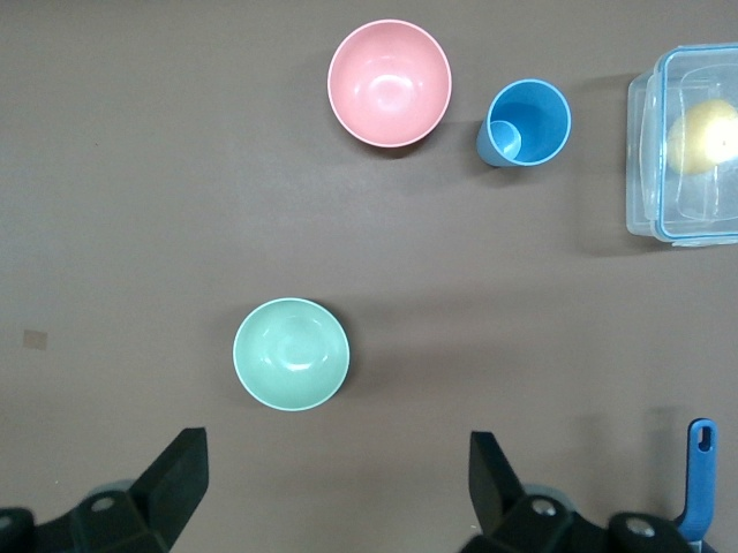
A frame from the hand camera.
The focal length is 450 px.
Query: Does the green bowl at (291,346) appear on the left or right relative to the tool tip?
[1] right [2] left
Result: 2
Query: How deep is the green bowl relative to the fingertips, in the gripper's pointing direction?
[1] 388 mm [2] 692 mm [3] 122 mm [4] 217 mm
Result: 1
